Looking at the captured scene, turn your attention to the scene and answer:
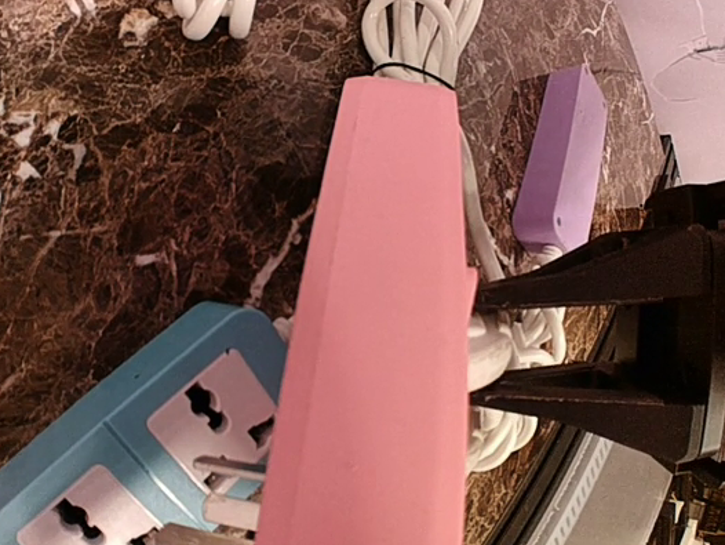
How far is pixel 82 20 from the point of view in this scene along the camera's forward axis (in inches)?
4.85

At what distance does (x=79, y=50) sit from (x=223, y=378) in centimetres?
11.6

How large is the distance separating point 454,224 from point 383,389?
0.036m

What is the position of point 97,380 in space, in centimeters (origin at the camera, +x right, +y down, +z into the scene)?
(-8.3, 3.3, 12.9)

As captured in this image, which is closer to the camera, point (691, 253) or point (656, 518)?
point (691, 253)

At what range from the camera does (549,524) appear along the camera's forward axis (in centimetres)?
32.0

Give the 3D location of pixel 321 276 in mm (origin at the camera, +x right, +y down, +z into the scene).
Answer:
(-7, 1, 83)

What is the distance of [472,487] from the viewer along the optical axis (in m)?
0.254

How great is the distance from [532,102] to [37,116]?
30.0cm

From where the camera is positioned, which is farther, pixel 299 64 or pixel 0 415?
pixel 299 64

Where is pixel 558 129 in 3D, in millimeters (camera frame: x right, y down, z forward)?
(129, -95, 284)

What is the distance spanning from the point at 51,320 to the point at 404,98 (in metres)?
0.119

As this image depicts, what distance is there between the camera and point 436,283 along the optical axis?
0.268ft

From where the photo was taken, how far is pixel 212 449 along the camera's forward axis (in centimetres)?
11.7

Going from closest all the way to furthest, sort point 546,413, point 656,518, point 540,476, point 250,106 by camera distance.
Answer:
point 546,413 < point 250,106 < point 540,476 < point 656,518

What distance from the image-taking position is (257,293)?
6.60 inches

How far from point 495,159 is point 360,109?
0.599ft

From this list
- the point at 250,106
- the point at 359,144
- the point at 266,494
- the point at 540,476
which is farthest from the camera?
the point at 540,476

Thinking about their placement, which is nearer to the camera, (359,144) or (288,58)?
(359,144)

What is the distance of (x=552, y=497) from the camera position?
12.68 inches

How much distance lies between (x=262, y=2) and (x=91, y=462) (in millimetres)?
176

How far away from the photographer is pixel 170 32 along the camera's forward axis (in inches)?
5.69

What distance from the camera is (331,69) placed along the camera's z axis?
0.192 metres
